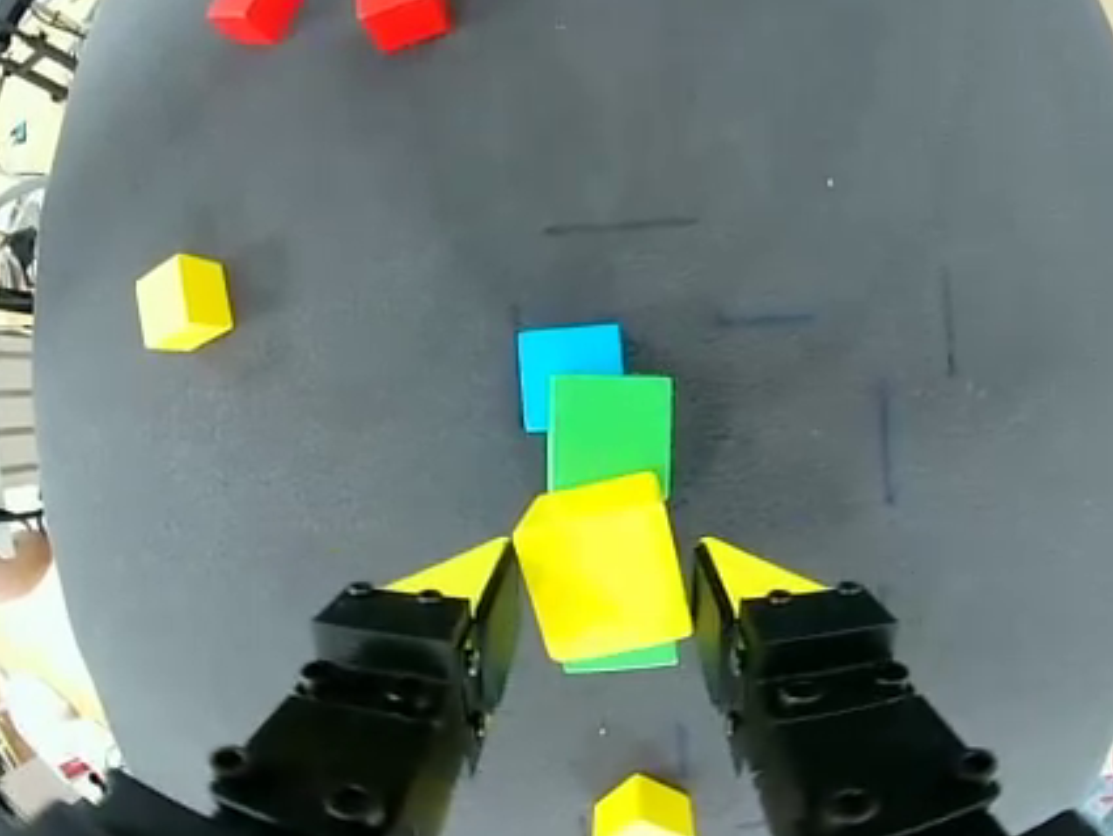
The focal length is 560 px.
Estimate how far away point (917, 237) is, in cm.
18.9
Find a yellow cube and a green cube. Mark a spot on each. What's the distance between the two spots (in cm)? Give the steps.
Yellow cube: at (179, 297), depth ≈ 16.1 cm
Green cube: at (611, 423), depth ≈ 13.0 cm
Gap across the image ≈ 17.0 cm
Depth gap = 16.1 - 13.0 = 3.1 cm
Distance = √(gap across the image² + depth gap²) = √(17.0² + 3.1²) = 17.3 cm
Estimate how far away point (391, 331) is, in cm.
19.0
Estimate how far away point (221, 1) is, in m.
0.168
